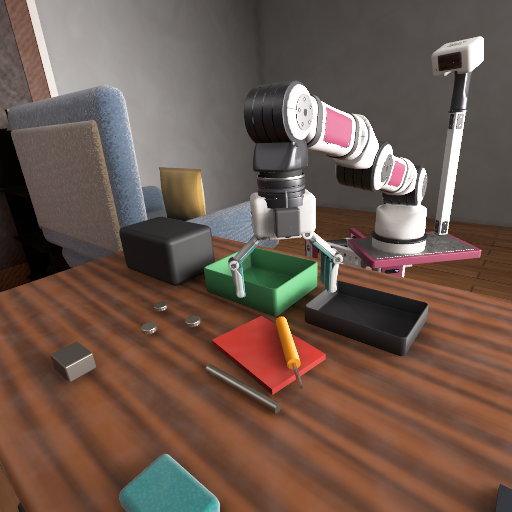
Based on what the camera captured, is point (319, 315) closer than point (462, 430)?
No

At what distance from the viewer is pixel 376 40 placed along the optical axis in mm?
3598

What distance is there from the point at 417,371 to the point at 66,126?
1549mm

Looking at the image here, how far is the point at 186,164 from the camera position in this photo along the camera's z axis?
3935mm

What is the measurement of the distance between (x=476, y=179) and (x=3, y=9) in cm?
426.2

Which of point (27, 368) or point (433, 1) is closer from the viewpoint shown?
point (27, 368)

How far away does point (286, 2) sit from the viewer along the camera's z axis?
4.075m

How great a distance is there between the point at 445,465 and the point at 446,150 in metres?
1.004

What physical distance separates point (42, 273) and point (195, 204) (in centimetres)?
169.5

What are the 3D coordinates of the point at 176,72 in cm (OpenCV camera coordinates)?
(-85.0, -196.1, 361.0)

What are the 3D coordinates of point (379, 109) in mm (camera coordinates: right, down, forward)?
(1389, -1647, 3798)

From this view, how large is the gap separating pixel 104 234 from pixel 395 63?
353.8 centimetres

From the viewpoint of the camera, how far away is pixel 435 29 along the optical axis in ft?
10.664

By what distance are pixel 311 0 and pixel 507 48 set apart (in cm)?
213.4

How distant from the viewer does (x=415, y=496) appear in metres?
0.330

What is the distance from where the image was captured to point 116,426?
1.417 ft

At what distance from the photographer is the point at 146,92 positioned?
3392 mm

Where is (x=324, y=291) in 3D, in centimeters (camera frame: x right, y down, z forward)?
(13.5, 7.0, 66.4)

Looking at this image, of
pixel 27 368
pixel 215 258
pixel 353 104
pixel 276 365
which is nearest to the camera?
pixel 276 365

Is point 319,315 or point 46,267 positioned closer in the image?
point 319,315

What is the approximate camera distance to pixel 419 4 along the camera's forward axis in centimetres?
326.7

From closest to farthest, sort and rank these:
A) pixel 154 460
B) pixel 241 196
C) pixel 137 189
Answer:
pixel 154 460, pixel 137 189, pixel 241 196

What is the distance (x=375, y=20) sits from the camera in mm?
3544
